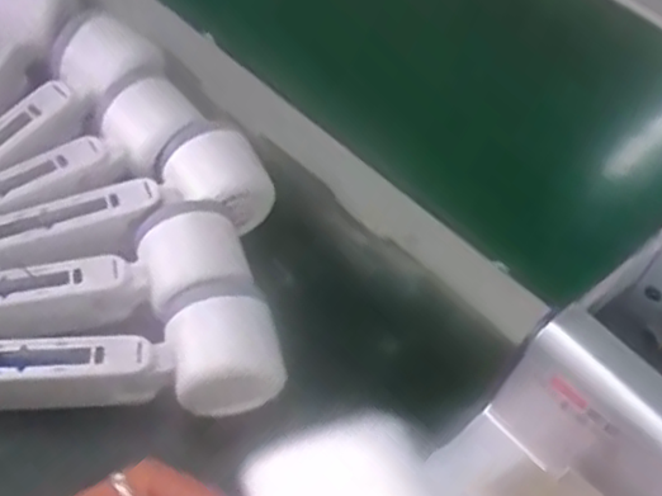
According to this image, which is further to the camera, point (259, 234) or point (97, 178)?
point (259, 234)

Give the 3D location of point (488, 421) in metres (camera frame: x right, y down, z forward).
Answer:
(0.070, 0.078, 0.378)

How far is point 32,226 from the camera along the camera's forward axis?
44.8cm

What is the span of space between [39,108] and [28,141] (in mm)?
22

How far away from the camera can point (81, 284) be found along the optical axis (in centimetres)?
42.7

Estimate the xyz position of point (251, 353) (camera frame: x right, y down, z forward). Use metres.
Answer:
(-0.040, 0.054, 0.425)

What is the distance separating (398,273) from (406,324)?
0.03m

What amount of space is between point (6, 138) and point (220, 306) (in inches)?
6.43

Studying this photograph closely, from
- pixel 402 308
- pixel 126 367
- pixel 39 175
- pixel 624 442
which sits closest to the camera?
pixel 624 442

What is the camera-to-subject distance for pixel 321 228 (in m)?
0.52

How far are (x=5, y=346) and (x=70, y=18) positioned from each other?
0.21m

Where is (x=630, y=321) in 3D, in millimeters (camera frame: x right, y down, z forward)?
(138, 34, 400)

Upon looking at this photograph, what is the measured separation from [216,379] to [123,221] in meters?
0.11

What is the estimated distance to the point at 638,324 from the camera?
40.0cm

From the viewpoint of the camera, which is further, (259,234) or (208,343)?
(259,234)

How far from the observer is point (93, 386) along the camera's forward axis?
41.0cm

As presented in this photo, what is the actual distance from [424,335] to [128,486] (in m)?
0.25

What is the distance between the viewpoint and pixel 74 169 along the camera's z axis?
472 millimetres

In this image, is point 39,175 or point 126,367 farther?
point 39,175

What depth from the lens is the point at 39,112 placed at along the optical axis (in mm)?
482

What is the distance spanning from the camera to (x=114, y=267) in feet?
1.43

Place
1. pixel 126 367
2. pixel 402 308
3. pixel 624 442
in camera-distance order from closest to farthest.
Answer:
pixel 624 442
pixel 126 367
pixel 402 308

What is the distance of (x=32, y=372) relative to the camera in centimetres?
40.0
